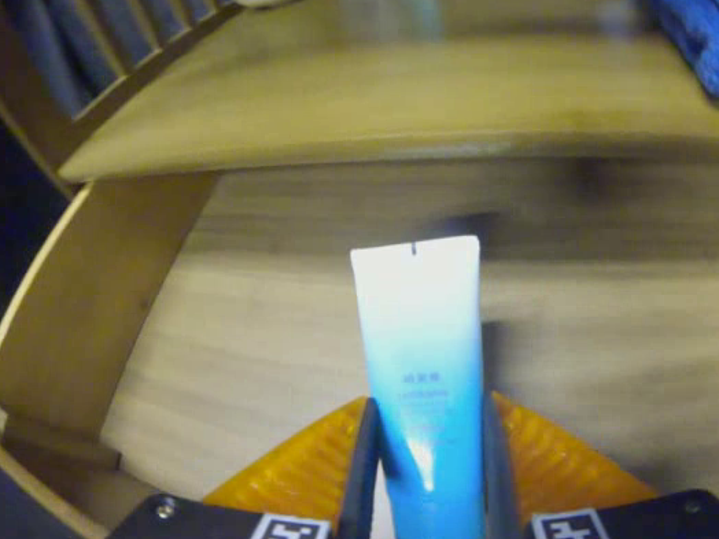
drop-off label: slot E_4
- How far away does the spot at pixel (x=227, y=333) sit from the point where this was shot (meters)?
- Estimated at 0.279 m.
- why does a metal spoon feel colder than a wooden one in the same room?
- metal conducts heat away from your hand faster than wood does.
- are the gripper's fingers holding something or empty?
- holding something
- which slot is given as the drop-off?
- the drop-off is slot E_4.
- Depth reading at the spot at pixel (x=458, y=137) (meters)?
- I'd say 0.149 m.
- Between the open wooden drawer at pixel (x=670, y=369) and the spot at pixel (x=618, y=276), which is nearer the lens?
- The open wooden drawer at pixel (x=670, y=369) is nearer.
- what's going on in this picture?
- a gripper with orange fingers is holding a white and blue tube over a light wooden drawer, with a wooden surface behind it.
- The spot at pixel (x=517, y=69) and the open wooden drawer at pixel (x=670, y=369): distance (meters)?
- It comes to 0.183 m.
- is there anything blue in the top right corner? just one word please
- yes
